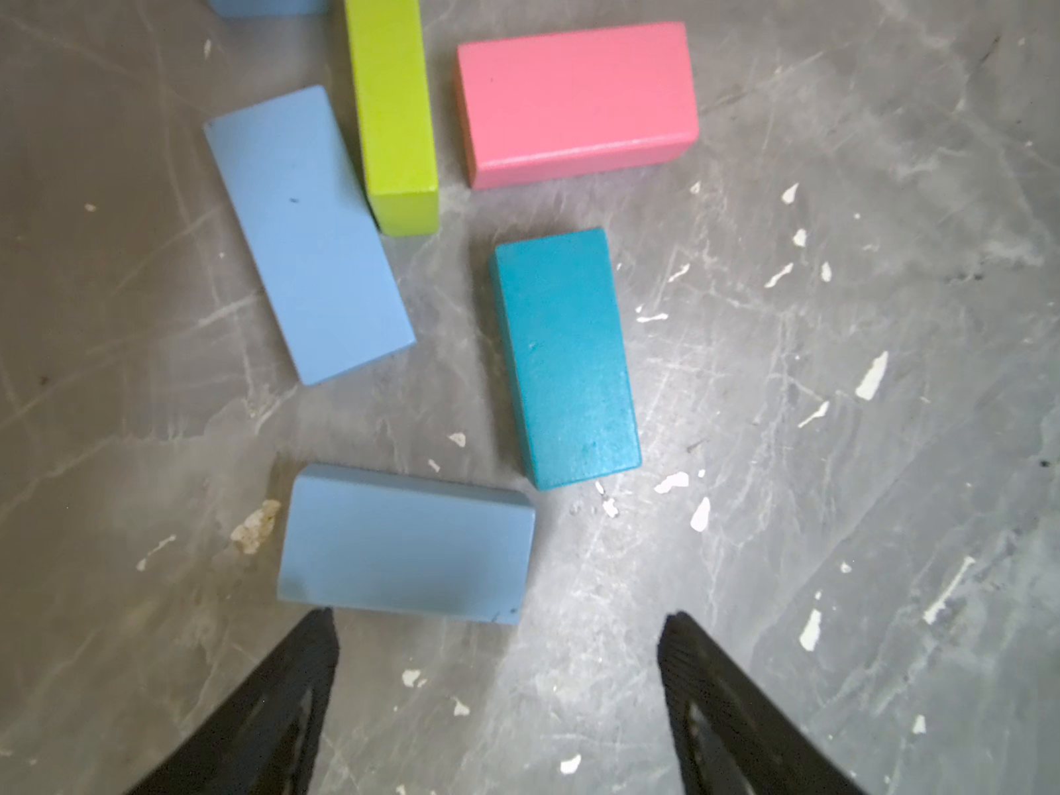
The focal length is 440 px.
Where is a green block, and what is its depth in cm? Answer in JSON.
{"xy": [387, 48], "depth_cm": 8.8}
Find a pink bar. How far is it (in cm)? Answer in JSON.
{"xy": [573, 103], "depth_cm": 10.8}
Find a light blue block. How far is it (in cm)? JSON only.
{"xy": [277, 144], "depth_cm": 9.9}
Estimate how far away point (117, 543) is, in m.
0.112
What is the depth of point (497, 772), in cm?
12.8
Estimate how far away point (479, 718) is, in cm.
12.7
